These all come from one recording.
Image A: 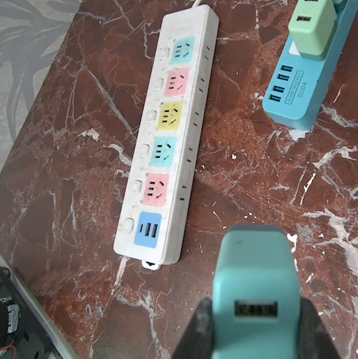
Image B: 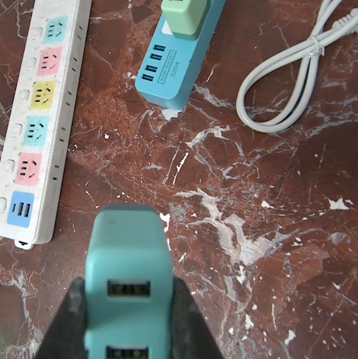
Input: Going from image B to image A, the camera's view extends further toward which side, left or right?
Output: left
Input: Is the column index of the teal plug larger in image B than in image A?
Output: no
